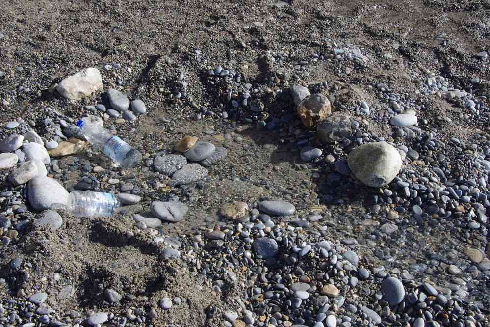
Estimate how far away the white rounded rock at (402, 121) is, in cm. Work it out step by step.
Endpoints: (390, 120), (417, 120)
True size ≈ 10.6 cm
Apparent size = 417 - 390 = 27 px
Focal length ≈ 670 px
Distance = focal length · true size / apparent size = 670 · 10.6 / 27 = 263.0 cm
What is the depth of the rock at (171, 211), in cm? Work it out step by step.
Endpoints: (150, 209), (188, 209)
True size ≈ 12.8 cm
Apparent size = 188 - 150 = 38 px
Distance = focal length · true size / apparent size = 670 · 12.8 / 38 = 225.7 cm
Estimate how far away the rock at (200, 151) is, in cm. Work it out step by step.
Endpoints: (190, 161), (210, 142)
True size ≈ 10.2 cm
Apparent size = √((210 - 190)² + (161 - 142)²) = 28 px
Distance = focal length · true size / apparent size = 670 · 10.2 / 28 = 244.1 cm
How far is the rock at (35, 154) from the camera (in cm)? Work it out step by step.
Endpoints: (22, 150), (49, 156)
True size ≈ 10.6 cm
Apparent size = √((49 - 22)² + (156 - 150)²) = 28 px
Distance = focal length · true size / apparent size = 670 · 10.6 / 28 = 253.6 cm
